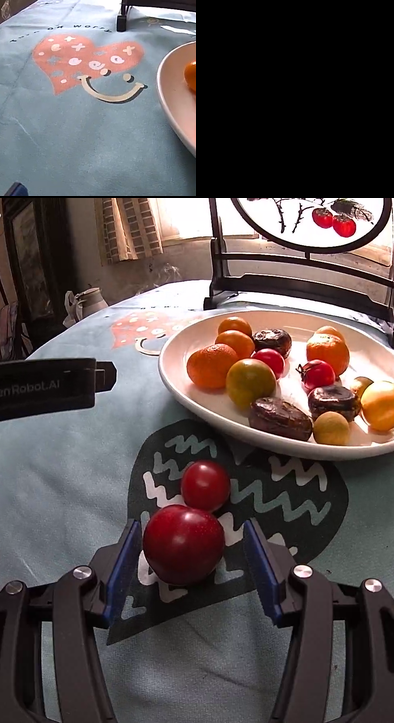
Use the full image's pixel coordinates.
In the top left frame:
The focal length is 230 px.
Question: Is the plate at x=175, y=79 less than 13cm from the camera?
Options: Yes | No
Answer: No

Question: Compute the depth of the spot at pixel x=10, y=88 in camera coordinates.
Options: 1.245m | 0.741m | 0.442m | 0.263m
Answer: 0.263m

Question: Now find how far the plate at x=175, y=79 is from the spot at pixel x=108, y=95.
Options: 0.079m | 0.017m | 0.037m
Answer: 0.079m

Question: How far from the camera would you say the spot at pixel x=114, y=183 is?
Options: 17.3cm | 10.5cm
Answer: 17.3cm

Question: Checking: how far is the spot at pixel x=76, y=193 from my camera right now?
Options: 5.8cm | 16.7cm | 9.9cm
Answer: 16.7cm

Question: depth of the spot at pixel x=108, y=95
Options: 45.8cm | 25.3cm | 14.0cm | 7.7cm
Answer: 25.3cm

